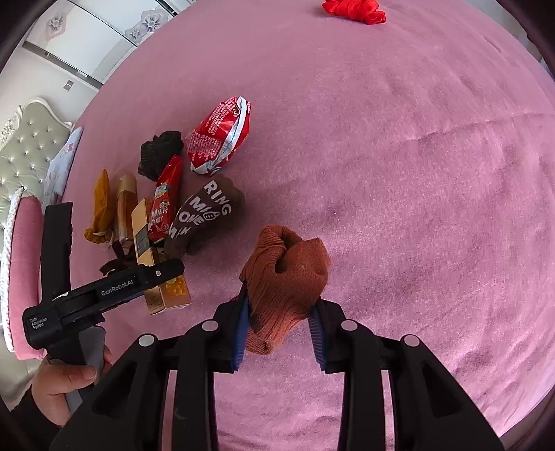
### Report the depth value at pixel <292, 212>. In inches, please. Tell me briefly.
The camera is separated from pixel <292, 212> by 6.7 in.

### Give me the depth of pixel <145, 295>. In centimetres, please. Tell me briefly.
Pixel <145, 295> lies at roughly 18.2 cm from the camera.

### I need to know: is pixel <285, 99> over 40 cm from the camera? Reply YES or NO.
NO.

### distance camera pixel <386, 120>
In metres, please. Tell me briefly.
The camera sees pixel <386, 120> at a depth of 0.149 m.

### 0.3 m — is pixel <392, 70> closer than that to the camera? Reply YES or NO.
YES.

